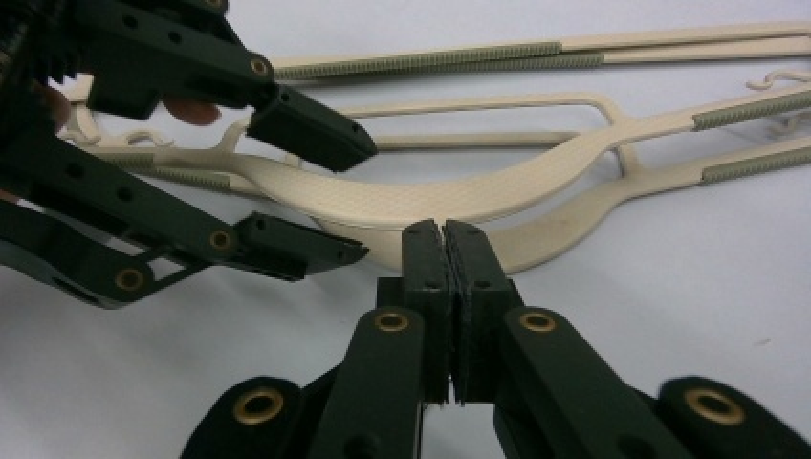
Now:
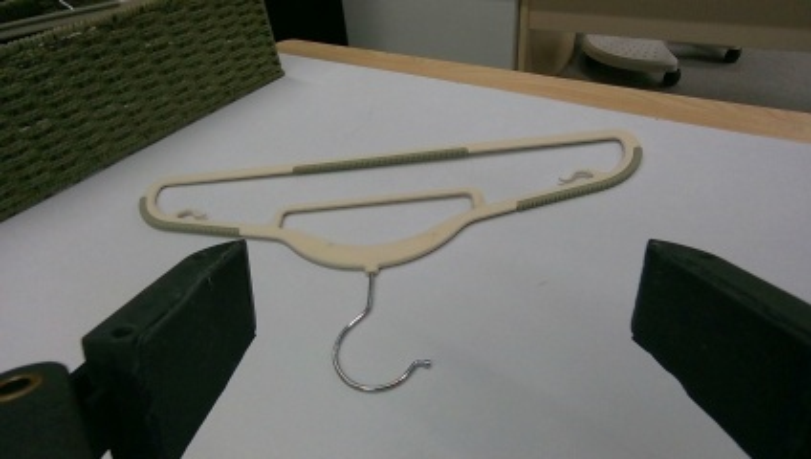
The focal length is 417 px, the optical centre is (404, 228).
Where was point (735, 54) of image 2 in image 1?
out of view
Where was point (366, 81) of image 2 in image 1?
out of view
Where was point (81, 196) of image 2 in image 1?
out of view
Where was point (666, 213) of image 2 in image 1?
out of view
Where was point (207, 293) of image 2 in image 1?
on the gripper
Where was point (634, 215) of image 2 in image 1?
out of view
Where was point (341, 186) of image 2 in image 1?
[390, 106]
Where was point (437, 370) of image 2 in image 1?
out of view
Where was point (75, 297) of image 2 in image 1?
out of view
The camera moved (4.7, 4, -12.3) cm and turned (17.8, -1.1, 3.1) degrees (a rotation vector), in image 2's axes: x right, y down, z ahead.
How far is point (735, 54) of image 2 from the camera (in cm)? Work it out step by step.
In image 1: out of view, so can't triangulate
Estimated depth ≈ 168.5 cm
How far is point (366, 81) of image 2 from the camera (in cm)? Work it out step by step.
In image 1: out of view, so can't triangulate
Estimated depth ≈ 49.0 cm
